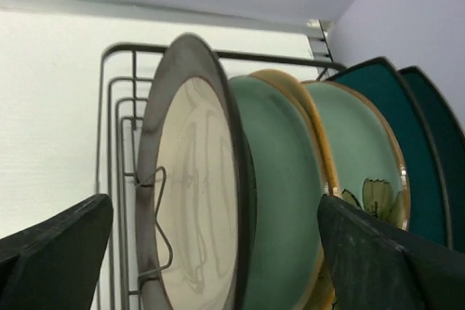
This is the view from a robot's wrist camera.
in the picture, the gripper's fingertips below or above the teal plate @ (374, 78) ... below
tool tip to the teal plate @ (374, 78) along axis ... 14.3 cm
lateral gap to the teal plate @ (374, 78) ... 12.2 cm right
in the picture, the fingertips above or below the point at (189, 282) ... above
